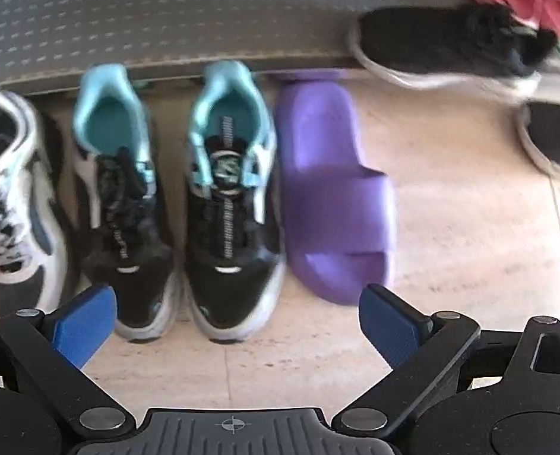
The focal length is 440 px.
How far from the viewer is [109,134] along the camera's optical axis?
0.378 m

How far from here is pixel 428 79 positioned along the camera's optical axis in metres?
0.432

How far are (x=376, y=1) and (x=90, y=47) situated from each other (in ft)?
1.089

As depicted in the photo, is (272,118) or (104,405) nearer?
(104,405)

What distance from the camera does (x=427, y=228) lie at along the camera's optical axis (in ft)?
1.586

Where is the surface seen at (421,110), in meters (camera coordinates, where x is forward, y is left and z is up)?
(0.509, -0.174, 0.139)

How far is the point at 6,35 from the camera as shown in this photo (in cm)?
39.7

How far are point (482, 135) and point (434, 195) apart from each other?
0.115 m

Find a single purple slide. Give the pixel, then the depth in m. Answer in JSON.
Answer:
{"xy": [333, 196], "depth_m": 0.402}

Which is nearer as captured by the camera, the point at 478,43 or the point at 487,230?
the point at 478,43

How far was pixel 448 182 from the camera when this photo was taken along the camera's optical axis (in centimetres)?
49.8

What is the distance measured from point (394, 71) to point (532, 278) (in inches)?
12.22

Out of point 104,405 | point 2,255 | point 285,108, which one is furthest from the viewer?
point 285,108

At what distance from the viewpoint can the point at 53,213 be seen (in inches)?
15.08

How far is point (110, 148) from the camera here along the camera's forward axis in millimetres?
374

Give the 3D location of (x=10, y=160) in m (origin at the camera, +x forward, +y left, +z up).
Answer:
(0.338, 0.237, 0.056)

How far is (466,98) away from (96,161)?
0.448 metres

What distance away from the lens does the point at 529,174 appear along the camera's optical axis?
1.708ft
